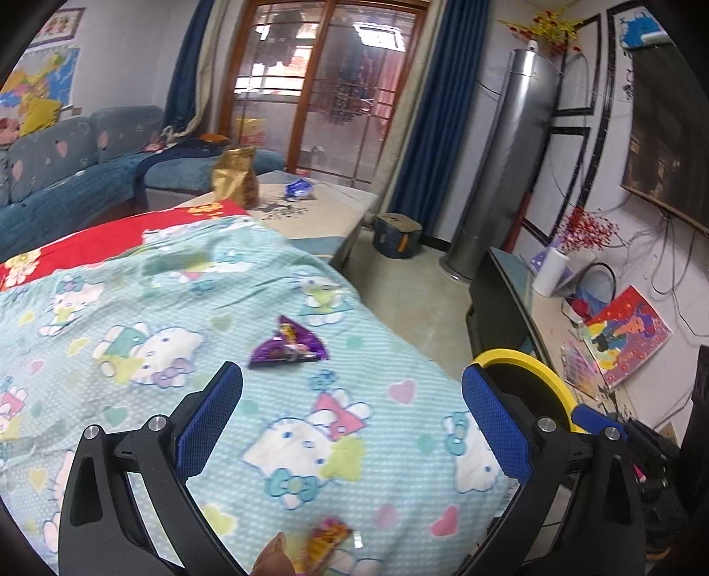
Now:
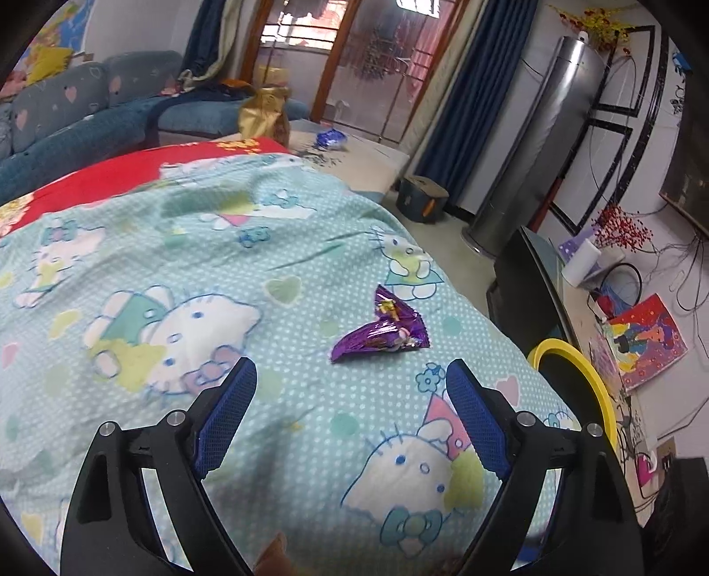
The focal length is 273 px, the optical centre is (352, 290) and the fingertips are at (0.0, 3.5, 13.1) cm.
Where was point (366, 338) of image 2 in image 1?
[266, 352]
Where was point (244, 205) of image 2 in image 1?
[203, 263]
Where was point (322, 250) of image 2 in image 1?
[251, 293]
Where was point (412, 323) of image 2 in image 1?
[309, 341]
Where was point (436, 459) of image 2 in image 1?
[319, 439]
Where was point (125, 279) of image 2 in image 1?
[119, 318]
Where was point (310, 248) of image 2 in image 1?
[242, 292]
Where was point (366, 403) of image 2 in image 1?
[268, 395]
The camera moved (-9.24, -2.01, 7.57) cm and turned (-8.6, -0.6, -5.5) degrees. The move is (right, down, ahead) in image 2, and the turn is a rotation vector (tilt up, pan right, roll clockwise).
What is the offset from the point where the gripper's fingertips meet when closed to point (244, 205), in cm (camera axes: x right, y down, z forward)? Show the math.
In image 1: (203, 263)
Lens distortion: too large to triangulate
Depth by eye ≈ 27.5 cm
Right of the camera ≈ -12.0 cm
Down from the camera ≈ -9.4 cm
From the fingertips = (right, down, depth) − fingertips = (-12.0, -9.4, 27.5) − (0.0, 3.5, 13.1) = (-12.0, -12.9, 14.4) cm
Would closing now pinch that exact spot? no
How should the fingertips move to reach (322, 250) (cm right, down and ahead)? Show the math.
In image 1: (251, 293)
Lens distortion: too large to triangulate
Depth by eye ≈ 24.4 cm
Right of the camera = (x − centre x) × depth ÷ focal length = (322 − 352) × 24.4 ÷ 273 = -2.7 cm
Down from the camera = (y − centre y) × depth ÷ focal length = (250 − 290) × 24.4 ÷ 273 = -3.6 cm
From the fingertips = (right, down, depth) − fingertips = (-2.7, -3.6, 24.4) − (0.0, 3.5, 13.1) = (-2.7, -7.1, 11.3) cm
Would closing now pinch that exact spot? no
